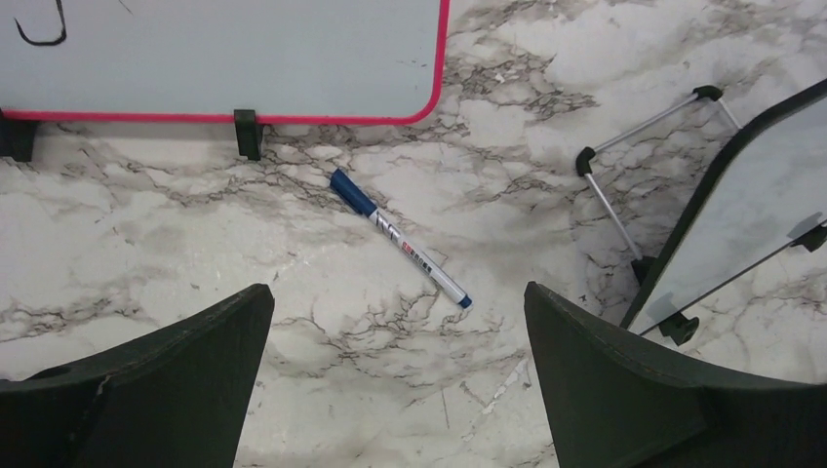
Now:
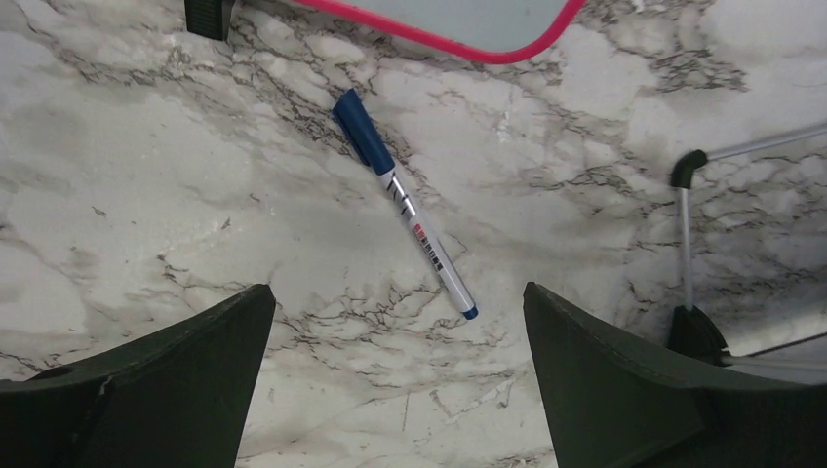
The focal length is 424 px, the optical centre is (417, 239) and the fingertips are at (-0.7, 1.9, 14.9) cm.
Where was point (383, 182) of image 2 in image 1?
[373, 222]
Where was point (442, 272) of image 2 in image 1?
[433, 273]
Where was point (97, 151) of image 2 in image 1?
[192, 247]
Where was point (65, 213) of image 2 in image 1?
[174, 292]
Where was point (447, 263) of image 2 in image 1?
[435, 267]
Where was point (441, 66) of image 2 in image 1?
[390, 144]
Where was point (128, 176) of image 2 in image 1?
[210, 259]
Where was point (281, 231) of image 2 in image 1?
[313, 273]
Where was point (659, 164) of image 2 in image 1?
[563, 164]
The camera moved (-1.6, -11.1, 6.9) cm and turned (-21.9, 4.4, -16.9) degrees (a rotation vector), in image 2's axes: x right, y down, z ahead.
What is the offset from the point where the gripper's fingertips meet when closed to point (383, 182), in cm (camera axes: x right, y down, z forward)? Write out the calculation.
Same point in image 1: (373, 222)
Lens distortion: small
Corrected for the turn = (373, 222) rotated by (21.9, -4.4, 16.9) degrees = (367, 30)
Parallax in y = 30 − 182 = -152 px
Pixels from centre = 30 − 239 = -209 px
Depth = (focal length × move down − pixels from centre × move ahead) ÷ parallax = (424 × (-11.1) − (-209) × 6.9) ÷ (-152) = (-4706.4 − (-1442.1)) ÷ (-152) = -3264.3 ÷ (-152) = 21.5 cm
Right of the camera = (x − centre x) × depth ÷ focal length = (383 − 417) × 21.5 ÷ 424 = -1.7 cm
Down from the camera = (y − centre y) × depth ÷ focal length = (182 − 239) × 21.5 ÷ 424 = -2.9 cm
From the fingertips = (right, down, depth) − fingertips = (-1.7, -2.9, 21.5) − (-0.7, 1.9, 14.9) = (-1.0, -4.8, 6.6) cm
Between the fingers? no
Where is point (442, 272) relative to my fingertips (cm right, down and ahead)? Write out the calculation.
Same point in image 1: (433, 273)
Lens distortion: small
Corrected for the turn = (433, 273) rotated by (21.9, -4.4, 16.9) degrees = (414, 108)
Parallax in y = 108 − 272 = -164 px
Pixels from centre = 108 − 239 = -131 px
Depth = (focal length × move down − pixels from centre × move ahead) ÷ parallax = (424 × (-11.1) − (-131) × 6.9) ÷ (-164) = (-4706.4 − (-903.9)) ÷ (-164) = -3802.5 ÷ (-164) = 23.2 cm
Right of the camera = (x − centre x) × depth ÷ focal length = (442 − 417) × 23.2 ÷ 424 = 1.4 cm
Down from the camera = (y − centre y) × depth ÷ focal length = (272 − 239) × 23.2 ÷ 424 = 1.8 cm
From the fingertips = (right, down, depth) − fingertips = (1.4, 1.8, 23.2) − (-0.7, 1.9, 14.9) = (2.1, -0.1, 8.3) cm
Between the fingers? no
